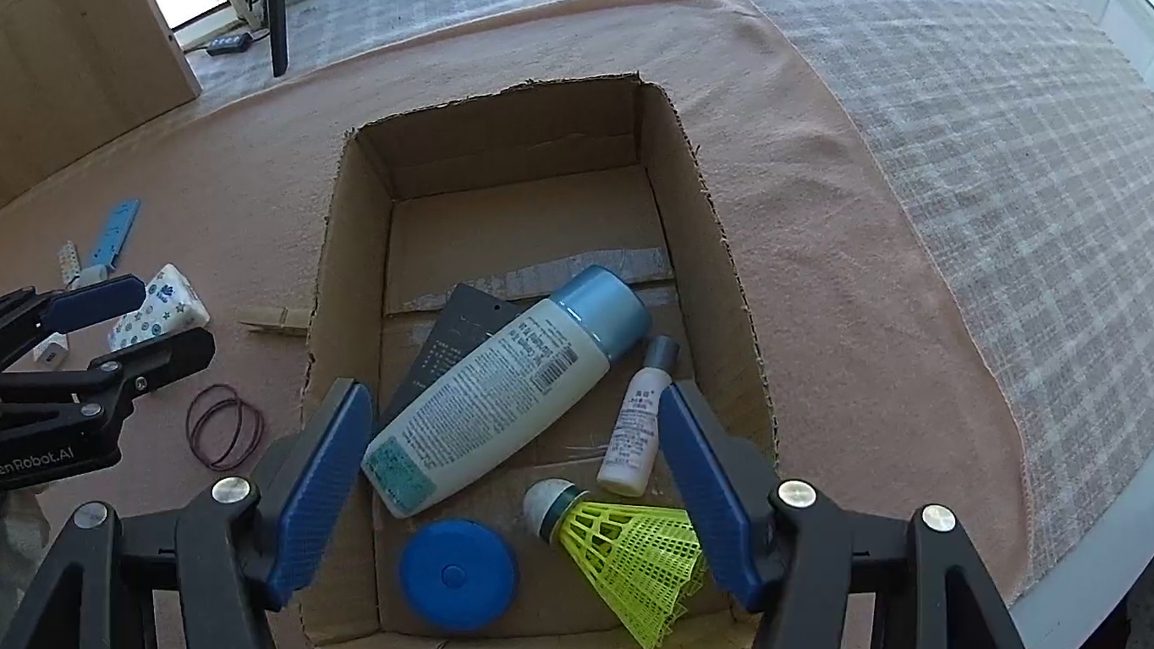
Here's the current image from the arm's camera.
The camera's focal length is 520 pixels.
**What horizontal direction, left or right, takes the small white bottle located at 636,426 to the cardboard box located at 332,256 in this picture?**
left

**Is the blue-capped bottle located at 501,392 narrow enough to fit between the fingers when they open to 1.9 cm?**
no

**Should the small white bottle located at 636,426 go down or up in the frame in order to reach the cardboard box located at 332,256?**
up

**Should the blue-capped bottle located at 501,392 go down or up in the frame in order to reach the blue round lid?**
down

